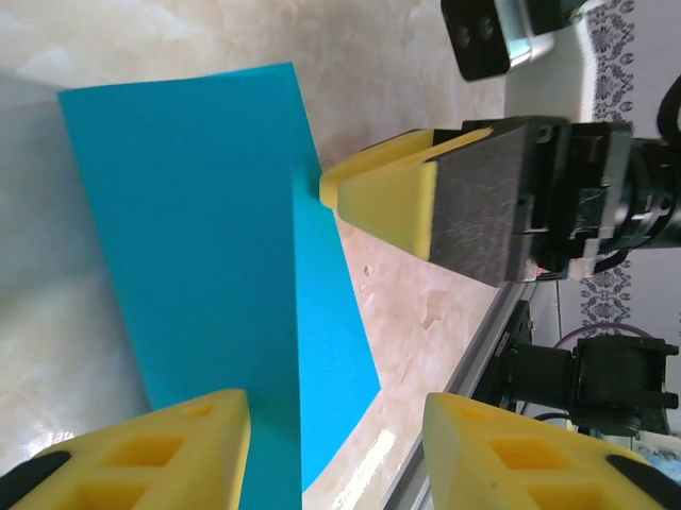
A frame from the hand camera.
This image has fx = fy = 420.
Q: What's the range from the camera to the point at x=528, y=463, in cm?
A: 7.1
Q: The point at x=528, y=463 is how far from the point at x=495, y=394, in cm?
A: 38.9
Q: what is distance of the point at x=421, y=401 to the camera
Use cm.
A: 31.5
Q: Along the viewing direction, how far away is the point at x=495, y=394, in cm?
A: 42.3
